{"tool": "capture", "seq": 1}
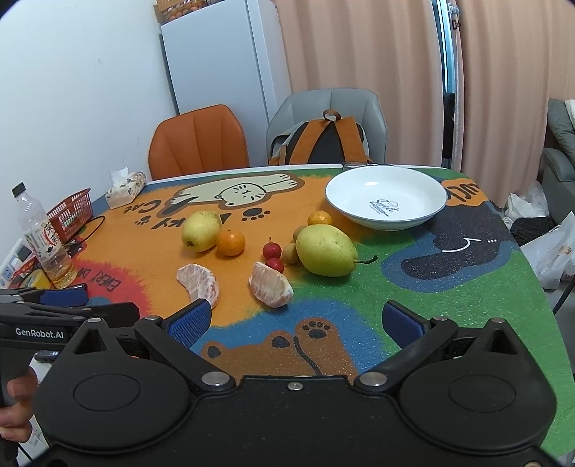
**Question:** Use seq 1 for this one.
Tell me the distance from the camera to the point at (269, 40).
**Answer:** 103.2 cm

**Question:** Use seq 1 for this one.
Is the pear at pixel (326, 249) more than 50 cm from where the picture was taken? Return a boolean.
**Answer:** False

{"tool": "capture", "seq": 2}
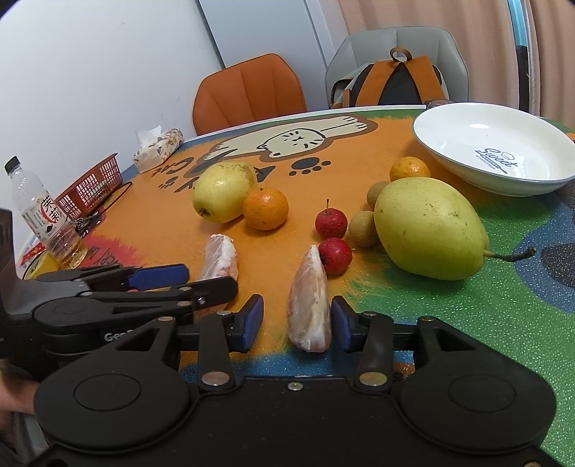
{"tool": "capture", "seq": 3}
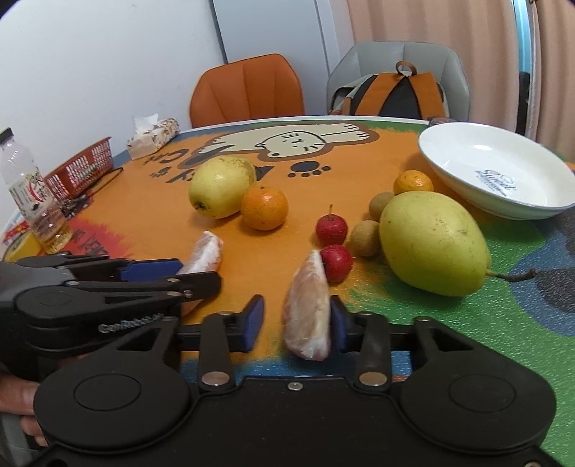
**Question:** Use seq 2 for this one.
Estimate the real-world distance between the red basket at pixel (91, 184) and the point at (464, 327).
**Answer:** 77.8 cm

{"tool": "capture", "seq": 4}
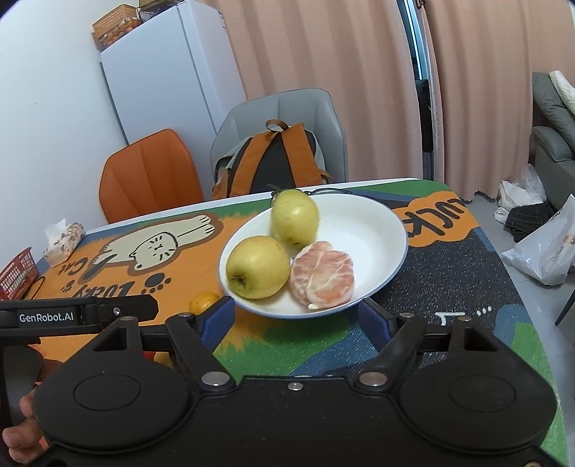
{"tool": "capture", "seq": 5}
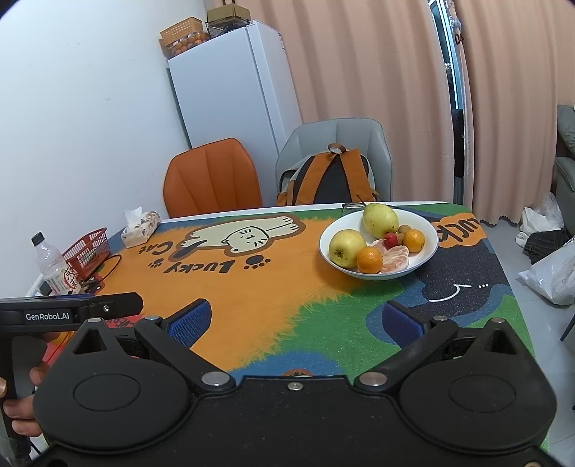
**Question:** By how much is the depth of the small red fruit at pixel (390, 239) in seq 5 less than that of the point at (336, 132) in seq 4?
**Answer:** 27.0 cm

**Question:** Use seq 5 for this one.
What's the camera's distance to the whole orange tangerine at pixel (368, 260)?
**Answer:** 36.6 cm

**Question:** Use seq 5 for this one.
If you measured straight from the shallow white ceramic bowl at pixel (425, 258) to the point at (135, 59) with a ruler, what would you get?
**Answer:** 143.9 cm

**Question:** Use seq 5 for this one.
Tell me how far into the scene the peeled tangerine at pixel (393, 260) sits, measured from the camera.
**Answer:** 38.5 cm

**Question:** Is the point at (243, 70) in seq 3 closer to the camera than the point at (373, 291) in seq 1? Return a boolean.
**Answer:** False

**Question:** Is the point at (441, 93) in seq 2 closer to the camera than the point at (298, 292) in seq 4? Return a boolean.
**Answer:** False

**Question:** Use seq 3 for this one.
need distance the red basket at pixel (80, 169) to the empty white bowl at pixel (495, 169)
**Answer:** 80.5 cm

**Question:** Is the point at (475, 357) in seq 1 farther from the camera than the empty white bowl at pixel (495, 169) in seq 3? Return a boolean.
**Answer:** False

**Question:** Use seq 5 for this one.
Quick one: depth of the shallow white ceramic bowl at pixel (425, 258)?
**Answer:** 37.7 cm

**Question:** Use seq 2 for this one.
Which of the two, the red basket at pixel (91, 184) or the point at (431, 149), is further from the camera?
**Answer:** The red basket at pixel (91, 184)

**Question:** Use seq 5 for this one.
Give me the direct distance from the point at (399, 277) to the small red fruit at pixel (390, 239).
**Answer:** 6.6 cm

